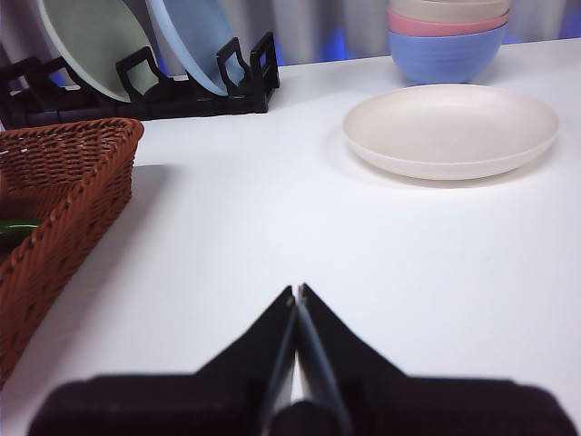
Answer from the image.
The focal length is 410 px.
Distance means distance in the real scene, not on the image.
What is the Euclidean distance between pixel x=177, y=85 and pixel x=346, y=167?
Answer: 0.381 metres
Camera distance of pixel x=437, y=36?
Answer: 0.483 metres
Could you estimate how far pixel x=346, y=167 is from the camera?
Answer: 0.409 metres
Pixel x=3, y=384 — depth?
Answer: 0.236 metres
